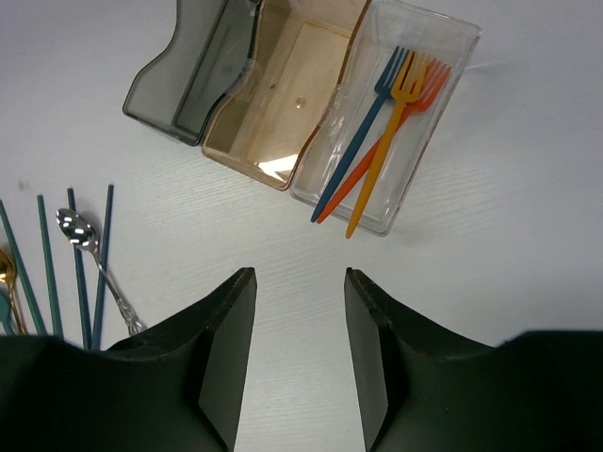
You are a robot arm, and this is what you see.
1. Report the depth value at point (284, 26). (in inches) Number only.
13.5
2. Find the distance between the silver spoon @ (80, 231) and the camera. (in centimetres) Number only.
38.2
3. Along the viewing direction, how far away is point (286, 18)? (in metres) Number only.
0.339
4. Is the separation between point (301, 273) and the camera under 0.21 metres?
no
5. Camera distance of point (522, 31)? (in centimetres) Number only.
30.1
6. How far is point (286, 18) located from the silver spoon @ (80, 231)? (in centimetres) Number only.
29.5
